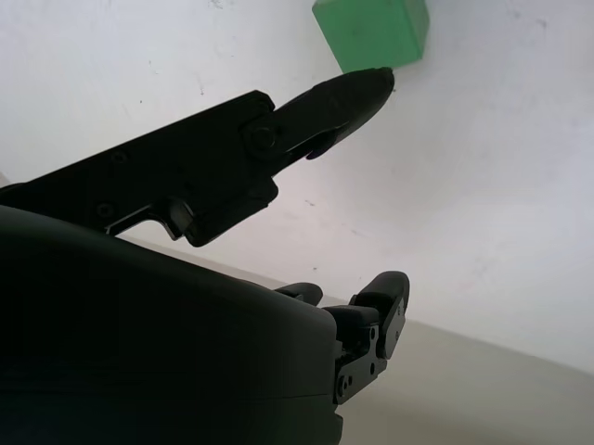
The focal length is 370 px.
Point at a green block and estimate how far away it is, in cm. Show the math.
Position in the image: (368, 32)
Opposite edges: (325, 36), (425, 36)
Apparent size = 425 − 325 = 100 px
True size ≈ 5.9 cm
Depth = focal length × true size ÷ apparent size = 370 × 5.9 ÷ 100 = 21.8 cm
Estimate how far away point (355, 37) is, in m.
0.205
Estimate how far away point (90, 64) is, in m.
0.353
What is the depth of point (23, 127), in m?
0.486
